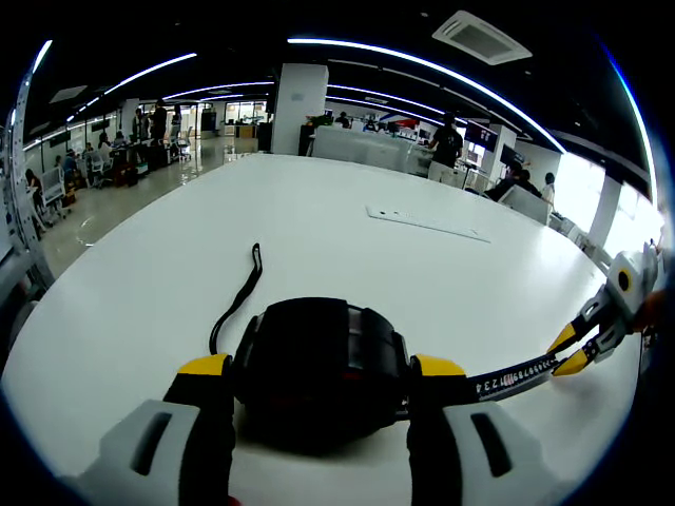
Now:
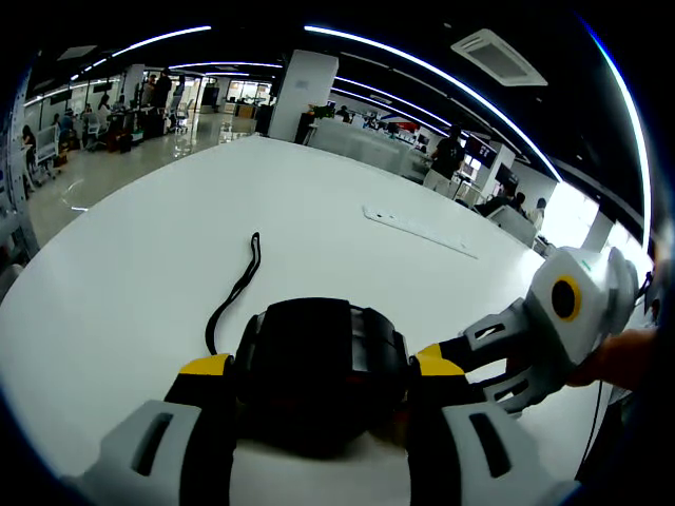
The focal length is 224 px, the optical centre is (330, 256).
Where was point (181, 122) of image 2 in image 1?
[184, 150]
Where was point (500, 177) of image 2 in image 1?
[505, 159]
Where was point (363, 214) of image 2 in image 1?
[366, 214]
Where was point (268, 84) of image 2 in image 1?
[263, 102]
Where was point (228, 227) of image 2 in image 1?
[231, 242]
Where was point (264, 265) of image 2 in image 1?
[266, 273]
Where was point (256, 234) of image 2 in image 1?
[257, 245]
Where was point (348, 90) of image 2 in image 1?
[342, 96]
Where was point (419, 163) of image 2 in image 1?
[423, 158]
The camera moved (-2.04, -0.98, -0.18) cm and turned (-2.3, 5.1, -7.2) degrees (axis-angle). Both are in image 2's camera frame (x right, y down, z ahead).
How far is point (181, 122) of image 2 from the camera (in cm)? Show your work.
In image 1: (184, 150)
Lens distortion: too large to triangulate
Estimated depth ≈ 357.3 cm
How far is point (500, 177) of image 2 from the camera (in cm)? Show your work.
In image 1: (505, 159)
Lens distortion: too large to triangulate
Estimated depth ≈ 295.8 cm
